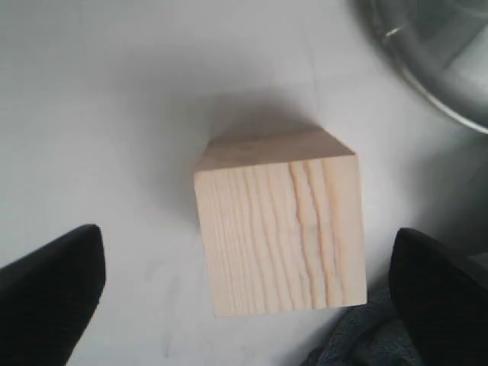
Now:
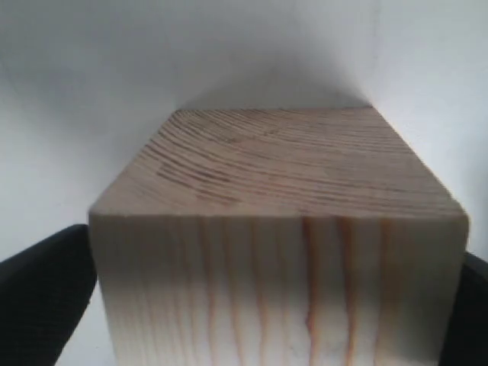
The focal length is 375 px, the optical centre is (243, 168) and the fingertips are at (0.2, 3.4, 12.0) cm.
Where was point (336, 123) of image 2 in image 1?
[302, 135]
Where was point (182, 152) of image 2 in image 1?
[224, 154]
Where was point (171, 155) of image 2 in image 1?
[219, 155]
